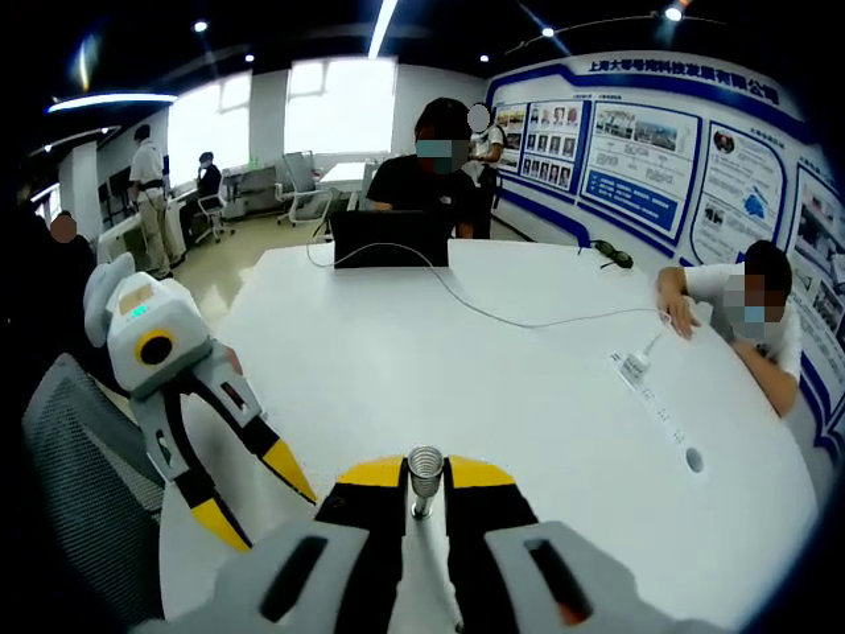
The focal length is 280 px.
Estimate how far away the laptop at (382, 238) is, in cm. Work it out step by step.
Physical size ≈ 21.6 cm
Edges: (334, 239), (448, 237)
Size in the image = √((448 - 334)² + (239 - 237)²) = 114 px
Depth = focal length × physical size / size in the image = 280 × 21.6 / 114 = 53.1 cm
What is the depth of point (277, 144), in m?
3.178
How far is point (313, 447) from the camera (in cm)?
22.0
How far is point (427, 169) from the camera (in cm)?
82.3
